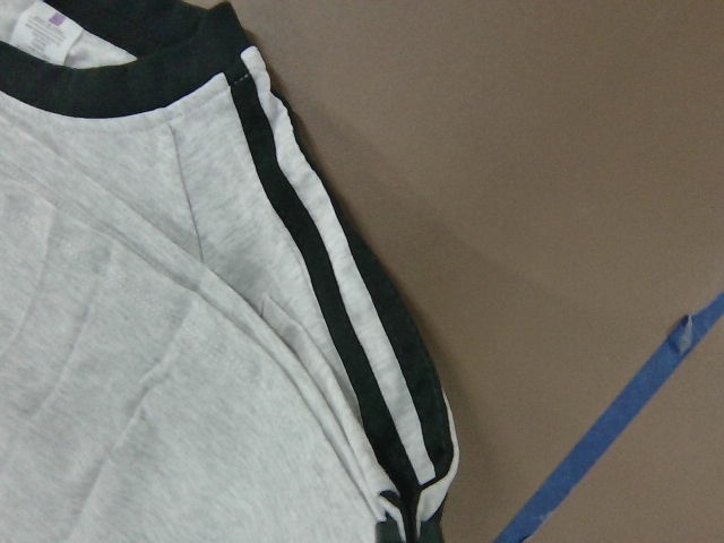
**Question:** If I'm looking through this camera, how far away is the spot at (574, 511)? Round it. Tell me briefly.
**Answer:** Roughly 21 cm from the viewpoint.

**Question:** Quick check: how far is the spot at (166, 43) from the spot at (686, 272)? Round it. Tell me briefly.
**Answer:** Roughly 23 cm in a straight line.

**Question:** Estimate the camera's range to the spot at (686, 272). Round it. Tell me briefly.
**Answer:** 20 cm or so.

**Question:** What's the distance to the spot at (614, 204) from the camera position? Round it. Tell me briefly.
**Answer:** Maybe 20 cm.

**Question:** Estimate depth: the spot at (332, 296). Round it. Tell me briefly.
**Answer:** Depth: 21 cm.

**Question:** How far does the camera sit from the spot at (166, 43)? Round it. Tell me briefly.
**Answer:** Approximately 22 cm.

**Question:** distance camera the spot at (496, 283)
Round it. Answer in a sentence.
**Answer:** The depth is 21 cm.

